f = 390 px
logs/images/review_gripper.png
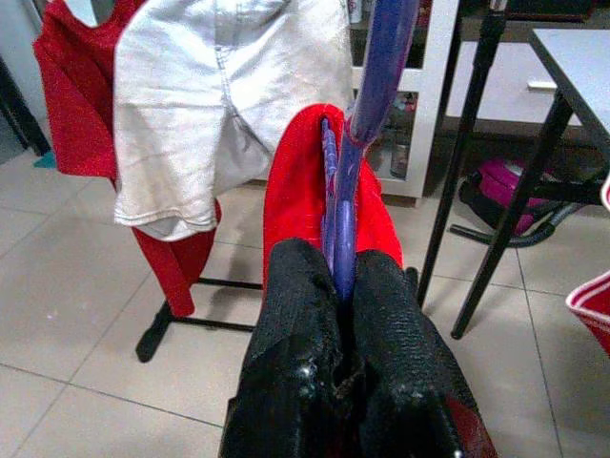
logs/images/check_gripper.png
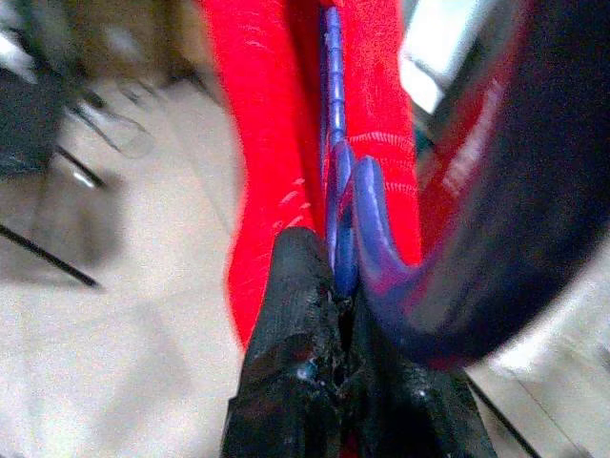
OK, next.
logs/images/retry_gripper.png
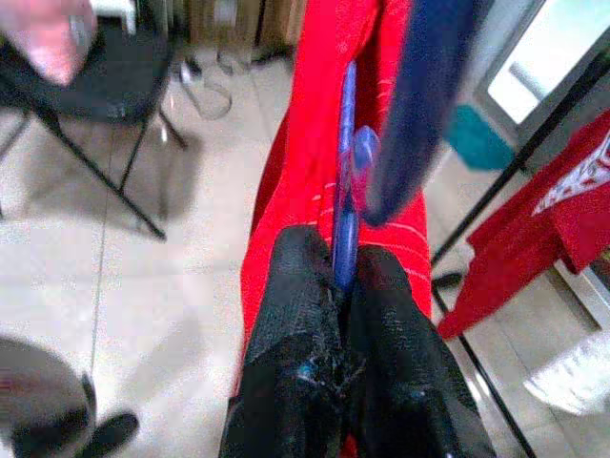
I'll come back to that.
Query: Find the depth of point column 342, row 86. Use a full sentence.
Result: Looking through the camera, point column 342, row 86 is about 11.5 centimetres away.
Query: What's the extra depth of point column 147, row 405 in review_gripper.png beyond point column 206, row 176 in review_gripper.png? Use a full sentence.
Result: The camera's distance to point column 147, row 405 in review_gripper.png is greater than its distance to point column 206, row 176 in review_gripper.png by 27.1 centimetres.
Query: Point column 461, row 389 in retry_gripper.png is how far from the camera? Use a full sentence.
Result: Point column 461, row 389 in retry_gripper.png has a depth from the camera of 6.1 centimetres.
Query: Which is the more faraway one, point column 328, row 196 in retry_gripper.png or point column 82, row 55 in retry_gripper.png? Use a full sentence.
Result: Of point column 328, row 196 in retry_gripper.png and point column 82, row 55 in retry_gripper.png, the camera is farther from point column 82, row 55 in retry_gripper.png.
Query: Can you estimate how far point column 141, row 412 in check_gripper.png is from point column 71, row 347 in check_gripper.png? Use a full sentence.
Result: The vector from point column 71, row 347 in check_gripper.png to point column 141, row 412 in check_gripper.png has a length of 22.8 centimetres.
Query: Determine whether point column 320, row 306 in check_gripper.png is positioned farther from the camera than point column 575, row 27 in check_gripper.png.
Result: yes
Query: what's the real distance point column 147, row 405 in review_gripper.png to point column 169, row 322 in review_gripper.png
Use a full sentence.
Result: Between point column 147, row 405 in review_gripper.png and point column 169, row 322 in review_gripper.png, the distance is 20.2 centimetres.
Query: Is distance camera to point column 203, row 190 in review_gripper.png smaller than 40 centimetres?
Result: no
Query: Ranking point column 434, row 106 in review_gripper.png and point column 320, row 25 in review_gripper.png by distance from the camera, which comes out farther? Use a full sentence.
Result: Between point column 434, row 106 in review_gripper.png and point column 320, row 25 in review_gripper.png, the more distant from the lens is point column 434, row 106 in review_gripper.png.
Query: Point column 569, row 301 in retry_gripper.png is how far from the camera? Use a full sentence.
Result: The distance between the lens and point column 569, row 301 in retry_gripper.png is 115.2 centimetres.
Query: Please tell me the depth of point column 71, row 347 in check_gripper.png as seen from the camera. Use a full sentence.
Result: The z-distance from the camera to point column 71, row 347 in check_gripper.png is 85.7 centimetres.
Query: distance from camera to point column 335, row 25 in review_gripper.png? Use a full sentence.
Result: The picture puts point column 335, row 25 in review_gripper.png at a depth of 58.8 centimetres.
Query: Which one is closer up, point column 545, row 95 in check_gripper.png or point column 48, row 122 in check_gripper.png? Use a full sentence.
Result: Measured from the camera, the closer of point column 545, row 95 in check_gripper.png and point column 48, row 122 in check_gripper.png is point column 545, row 95 in check_gripper.png.
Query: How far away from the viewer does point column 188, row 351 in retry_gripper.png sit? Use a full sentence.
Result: Point column 188, row 351 in retry_gripper.png lies at roughly 85.0 centimetres from the camera.
